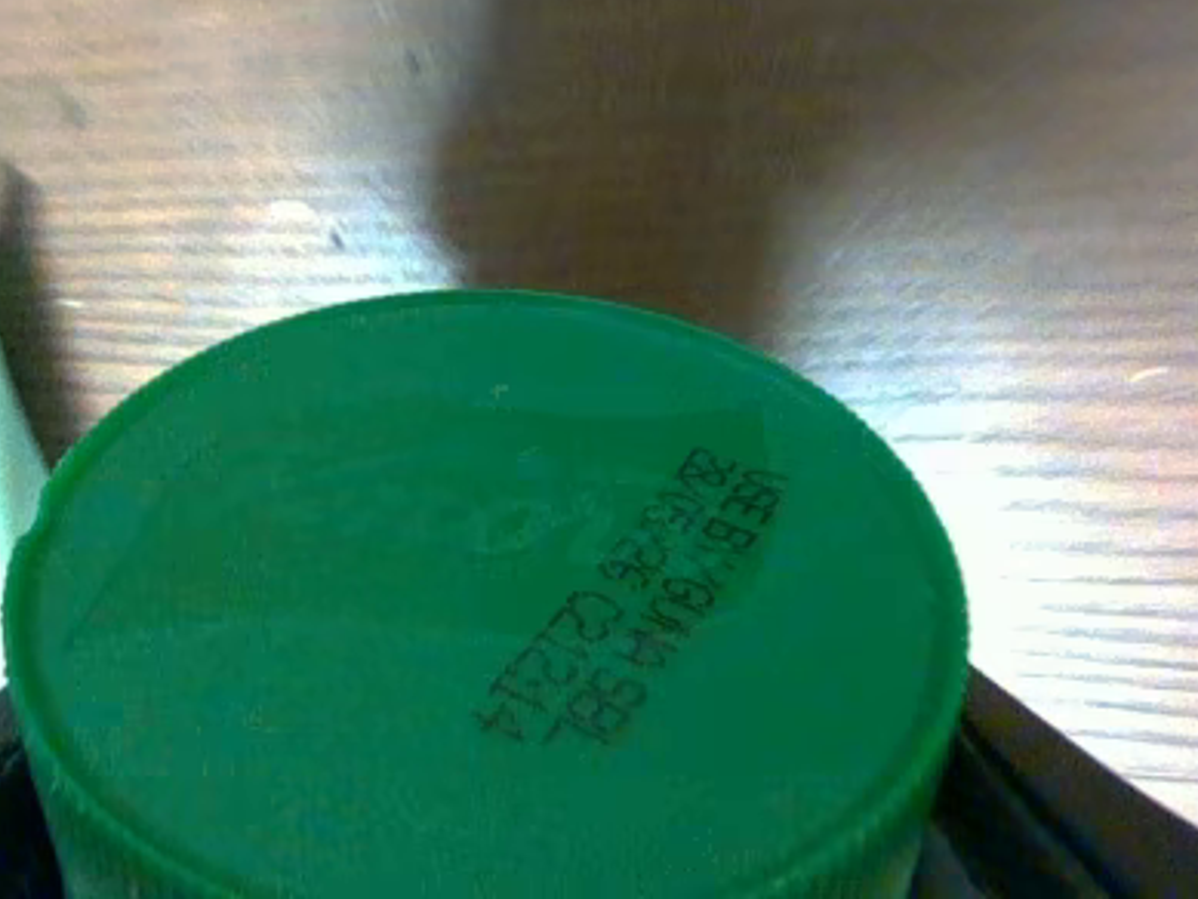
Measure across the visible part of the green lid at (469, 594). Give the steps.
True span ≈ 6.5 cm
Edges: (7, 594), (959, 594)
Span in pixels = 959 - 7 = 952 px
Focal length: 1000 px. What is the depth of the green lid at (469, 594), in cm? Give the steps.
Distance = focal length * true span / span in pixels = 1000 * 6.5 / 952 = 6.8 cm
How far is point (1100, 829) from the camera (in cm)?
5.7
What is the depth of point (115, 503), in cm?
7.4
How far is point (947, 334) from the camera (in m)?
0.131
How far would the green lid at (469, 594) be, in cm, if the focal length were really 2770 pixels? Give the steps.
Distance = focal length * true span / span in pixels = 2770 * 6.5 / 952 = 18.9 cm
